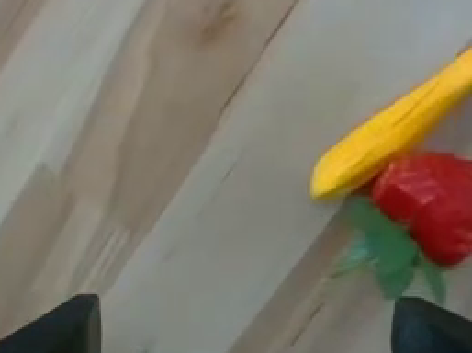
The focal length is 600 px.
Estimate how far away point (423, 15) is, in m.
0.169
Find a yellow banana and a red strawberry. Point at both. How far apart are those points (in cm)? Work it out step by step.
Yellow banana: pixel (395, 129), depth ≈ 16.5 cm
Red strawberry: pixel (436, 186), depth ≈ 15.6 cm
Offset across the image ≈ 1.8 cm
Depth offset = 16.5 − 15.6 = 0.9 cm
Straight-line distance = √(offset across the image² + depth offset²) = √(1.8² + 0.9²) = 2.0 cm
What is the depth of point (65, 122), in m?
0.196
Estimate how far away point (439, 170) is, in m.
0.159
